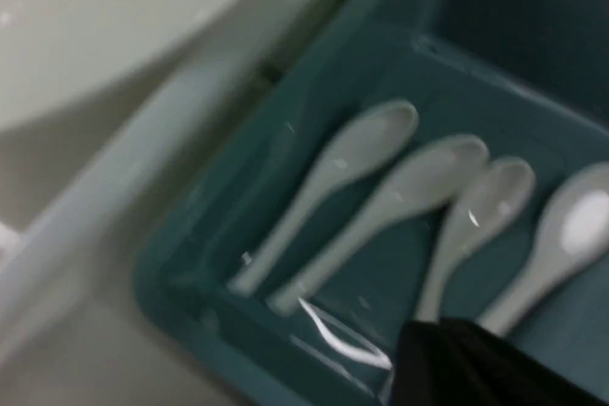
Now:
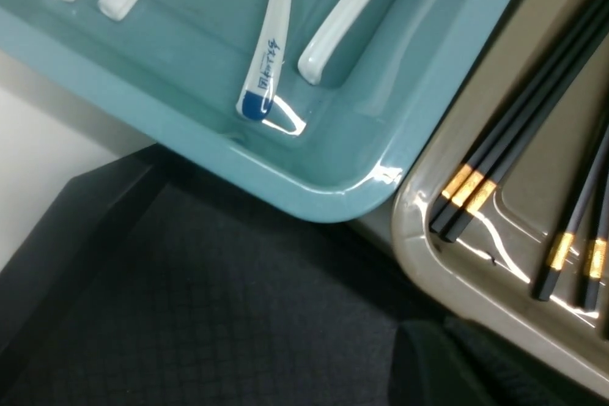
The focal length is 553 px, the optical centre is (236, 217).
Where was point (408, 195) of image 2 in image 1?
out of view
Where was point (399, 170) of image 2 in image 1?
out of view
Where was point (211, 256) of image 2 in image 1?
out of view
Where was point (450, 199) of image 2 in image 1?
out of view
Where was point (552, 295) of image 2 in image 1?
out of view
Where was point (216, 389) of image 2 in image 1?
out of view
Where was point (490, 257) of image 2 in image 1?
out of view
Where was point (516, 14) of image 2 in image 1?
out of view
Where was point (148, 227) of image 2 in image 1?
out of view
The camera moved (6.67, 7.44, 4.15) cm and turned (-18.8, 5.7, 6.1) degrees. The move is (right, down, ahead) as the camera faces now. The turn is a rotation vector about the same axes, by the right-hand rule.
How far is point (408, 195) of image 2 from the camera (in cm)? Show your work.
Same point in image 1: out of view, so can't triangulate
Depth by eye: about 22.1 cm
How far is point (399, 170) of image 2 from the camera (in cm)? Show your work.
Same point in image 1: out of view, so can't triangulate
Depth by eye: about 22.1 cm
